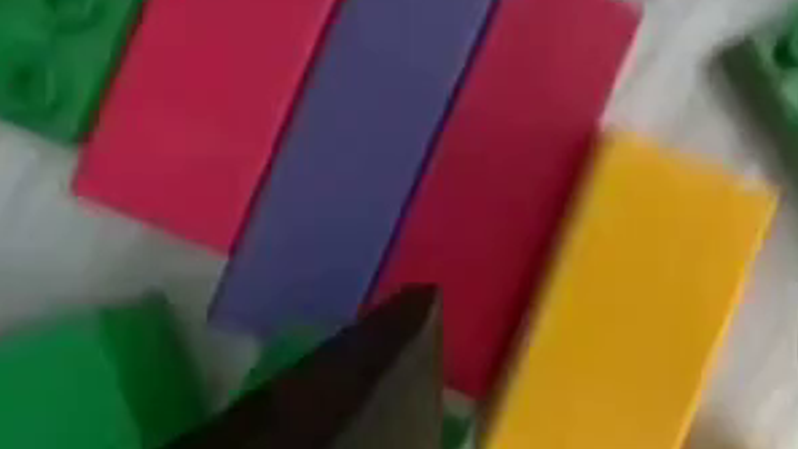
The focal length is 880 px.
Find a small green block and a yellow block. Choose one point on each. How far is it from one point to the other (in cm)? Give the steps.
Small green block: pixel (55, 399), depth ~ 13.5 cm
Yellow block: pixel (670, 216), depth ~ 13.9 cm
Difference across the image ~ 10.0 cm
Depth difference = 13.9 - 13.5 = 0.4 cm
Distance = sqrt(difference across the image**2 + depth difference**2) = sqrt(10.0**2 + 0.4**2) = 10.0 cm
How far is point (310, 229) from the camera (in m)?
0.151
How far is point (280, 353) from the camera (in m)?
0.145
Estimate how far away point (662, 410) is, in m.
0.139
